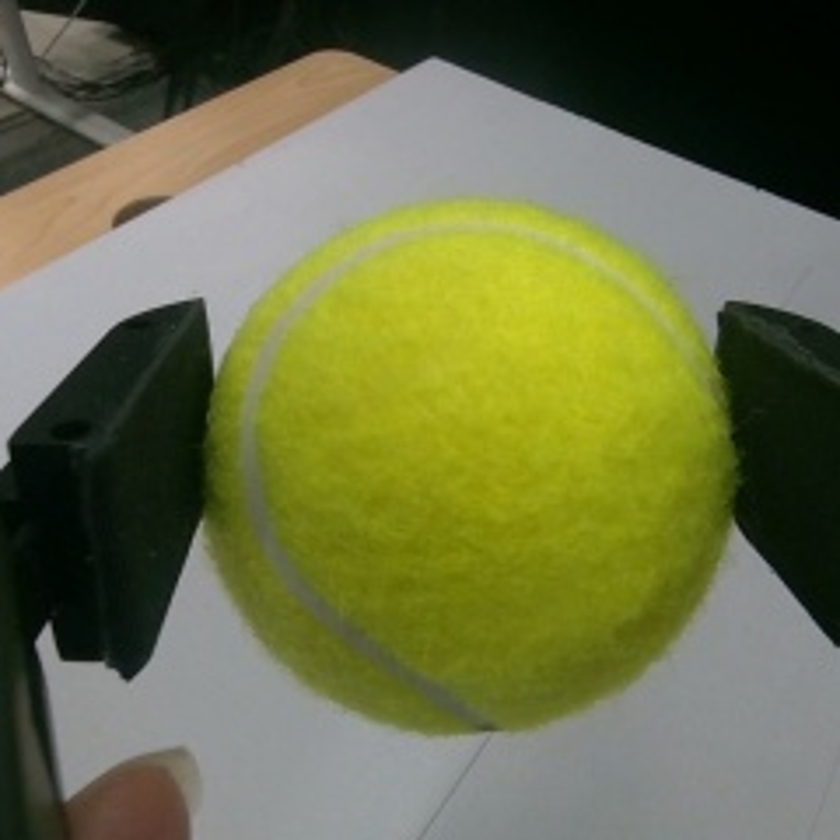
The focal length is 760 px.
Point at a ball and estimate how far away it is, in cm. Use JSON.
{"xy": [467, 467], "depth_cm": 8.4}
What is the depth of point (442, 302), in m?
0.089
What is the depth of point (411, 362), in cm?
8.6
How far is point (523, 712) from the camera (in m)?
0.092
